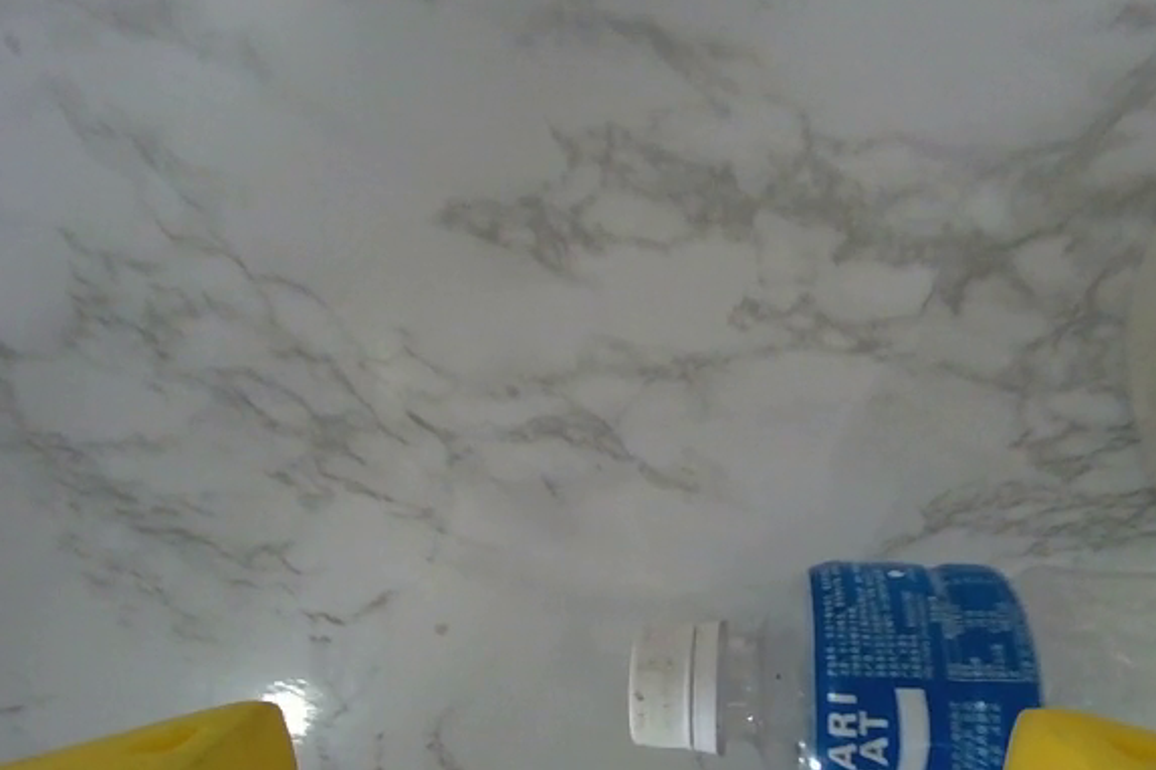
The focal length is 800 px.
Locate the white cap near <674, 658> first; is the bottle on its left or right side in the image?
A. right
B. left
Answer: A
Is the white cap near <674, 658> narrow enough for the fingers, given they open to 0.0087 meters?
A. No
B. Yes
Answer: A
